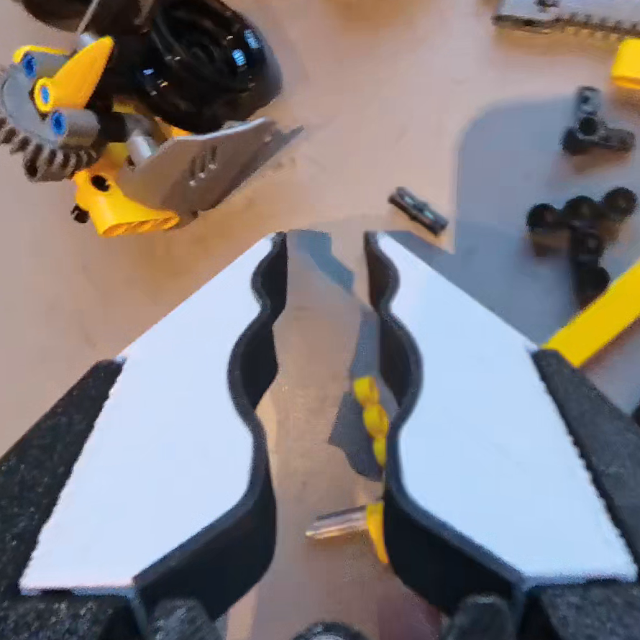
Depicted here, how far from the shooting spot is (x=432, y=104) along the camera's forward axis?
145 millimetres

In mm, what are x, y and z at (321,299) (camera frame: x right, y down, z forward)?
(1, -6, 160)

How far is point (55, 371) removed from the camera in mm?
197

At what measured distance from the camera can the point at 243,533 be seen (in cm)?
7.0

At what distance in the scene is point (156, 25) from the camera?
0.133 meters

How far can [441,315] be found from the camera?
0.105 metres

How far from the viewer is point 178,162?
142mm

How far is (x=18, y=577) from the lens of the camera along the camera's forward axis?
65 mm

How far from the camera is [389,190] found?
0.495ft

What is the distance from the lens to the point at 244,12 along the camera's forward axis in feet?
0.535
